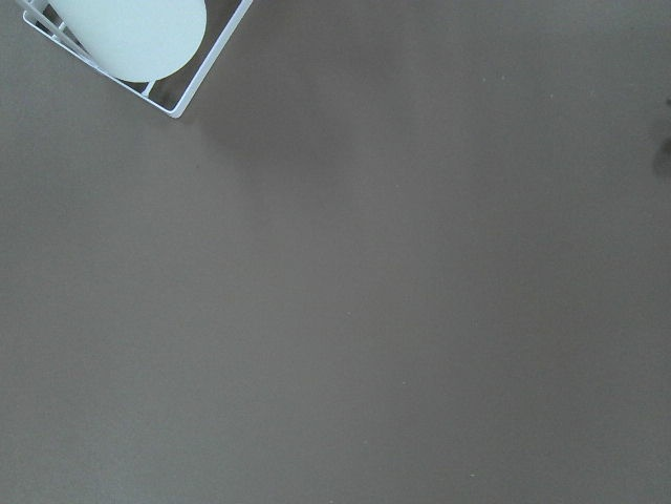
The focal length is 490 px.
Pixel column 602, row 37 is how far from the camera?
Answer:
38.8 cm.
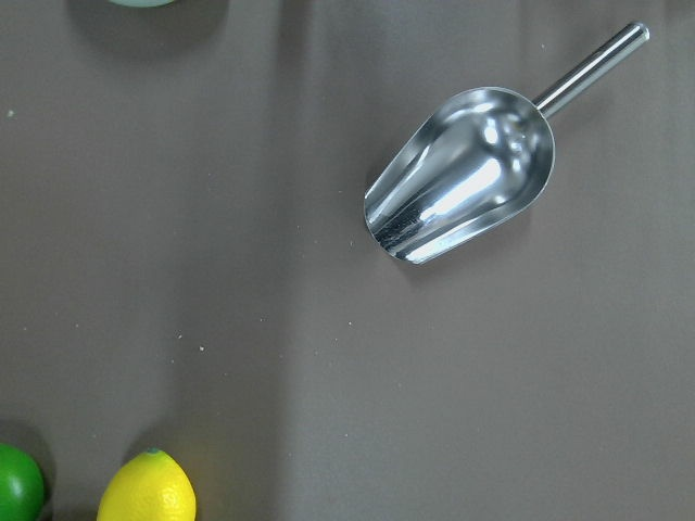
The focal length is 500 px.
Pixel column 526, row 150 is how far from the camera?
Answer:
37.0 cm.
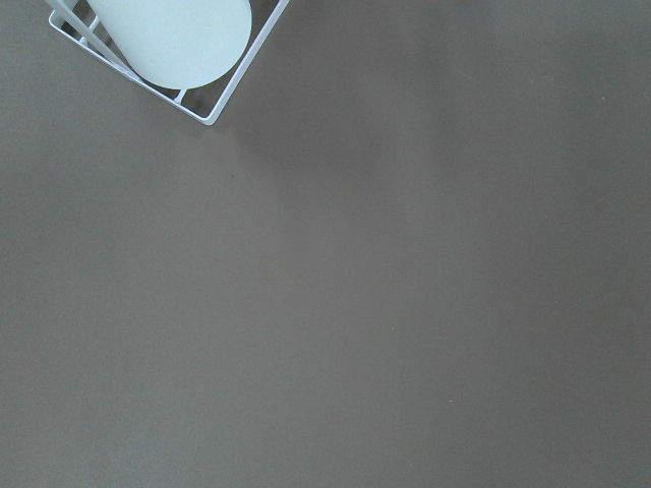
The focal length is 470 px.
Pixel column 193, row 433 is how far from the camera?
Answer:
34.8 cm.
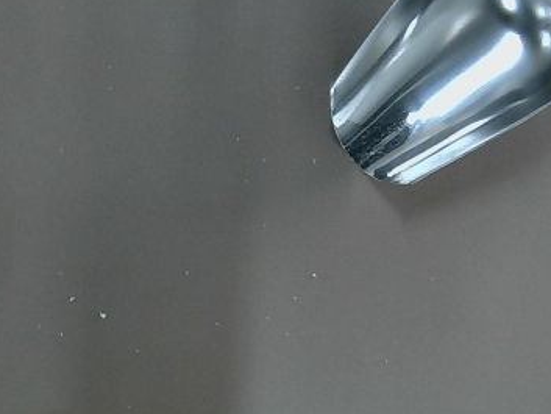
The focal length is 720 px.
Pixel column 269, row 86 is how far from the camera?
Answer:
40.9 cm.
